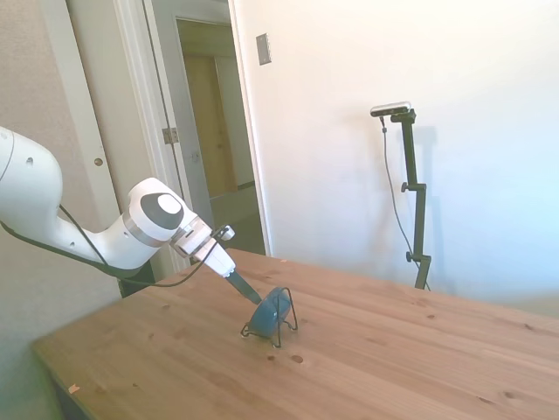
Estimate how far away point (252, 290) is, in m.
0.73
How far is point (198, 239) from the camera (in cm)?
67.8
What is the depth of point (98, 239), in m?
0.64
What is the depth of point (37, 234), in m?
0.51
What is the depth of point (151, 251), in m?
0.65
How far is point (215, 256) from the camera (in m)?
0.67
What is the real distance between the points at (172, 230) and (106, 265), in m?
0.13
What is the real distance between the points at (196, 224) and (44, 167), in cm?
31.3
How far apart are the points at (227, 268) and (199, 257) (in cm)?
5.8
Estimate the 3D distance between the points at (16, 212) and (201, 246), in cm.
30.6
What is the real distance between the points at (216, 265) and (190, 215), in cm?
13.3
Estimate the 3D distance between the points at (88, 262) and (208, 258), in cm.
21.0
